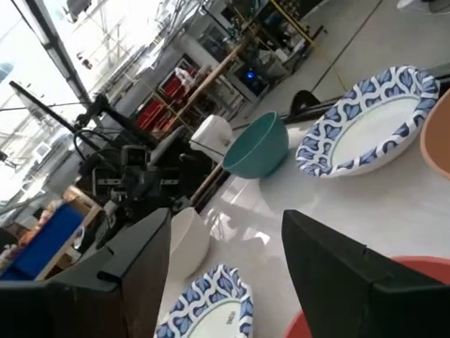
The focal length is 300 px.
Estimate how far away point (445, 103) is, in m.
0.238
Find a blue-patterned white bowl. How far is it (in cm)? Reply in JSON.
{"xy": [367, 128], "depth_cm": 40.0}
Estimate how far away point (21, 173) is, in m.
3.983
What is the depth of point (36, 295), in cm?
3.5
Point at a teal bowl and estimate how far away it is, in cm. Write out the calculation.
Location: (257, 151)
Endpoints: (236, 175), (283, 123)
Apparent span = sqrt((283 - 236)^2 + (175 - 123)^2) = 70 px
True span: about 13.5 cm
Depth = focal length * true span / apparent span = 300 * 13.5 / 70 = 57.9 cm
